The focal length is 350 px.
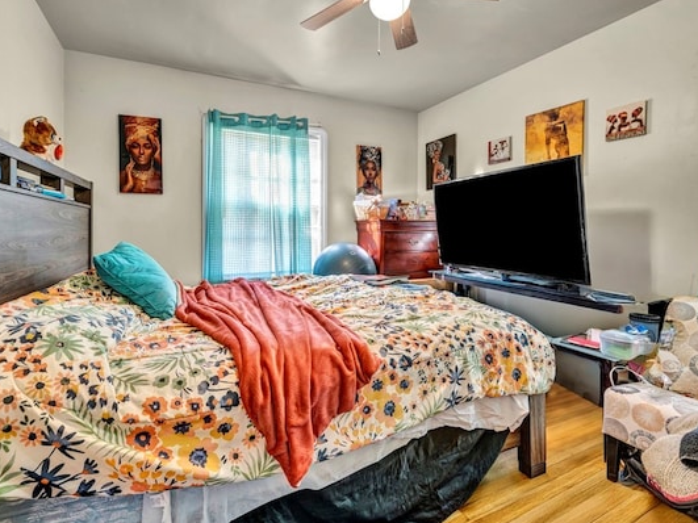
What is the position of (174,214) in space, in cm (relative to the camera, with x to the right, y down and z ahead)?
(-160, -43, 312)

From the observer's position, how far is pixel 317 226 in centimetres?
382

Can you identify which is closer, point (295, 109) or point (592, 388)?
point (592, 388)

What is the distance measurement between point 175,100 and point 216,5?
114cm

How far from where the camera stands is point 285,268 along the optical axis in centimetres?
349

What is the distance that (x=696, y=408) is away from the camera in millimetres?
1507

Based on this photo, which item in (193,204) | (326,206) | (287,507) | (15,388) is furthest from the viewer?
(326,206)

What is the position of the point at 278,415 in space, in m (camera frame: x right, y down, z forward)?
(-0.20, 0.43, 0.98)

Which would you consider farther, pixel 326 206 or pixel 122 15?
pixel 326 206

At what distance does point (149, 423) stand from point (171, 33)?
273 cm

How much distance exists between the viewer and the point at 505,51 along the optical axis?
2.86m

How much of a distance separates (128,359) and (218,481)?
0.42 m

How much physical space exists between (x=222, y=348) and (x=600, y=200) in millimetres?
2816

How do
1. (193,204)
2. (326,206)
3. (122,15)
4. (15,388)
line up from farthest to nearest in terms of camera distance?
(326,206), (193,204), (122,15), (15,388)

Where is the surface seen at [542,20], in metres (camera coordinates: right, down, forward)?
(1.31, -1.65, 2.45)

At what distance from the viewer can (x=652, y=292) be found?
2.39 meters

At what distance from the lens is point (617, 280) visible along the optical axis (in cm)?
258

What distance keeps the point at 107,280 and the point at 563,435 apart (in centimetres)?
249

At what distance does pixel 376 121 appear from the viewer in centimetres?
403

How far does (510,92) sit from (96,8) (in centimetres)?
324

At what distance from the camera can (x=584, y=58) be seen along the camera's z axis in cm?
267

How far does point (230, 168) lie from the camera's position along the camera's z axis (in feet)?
10.6
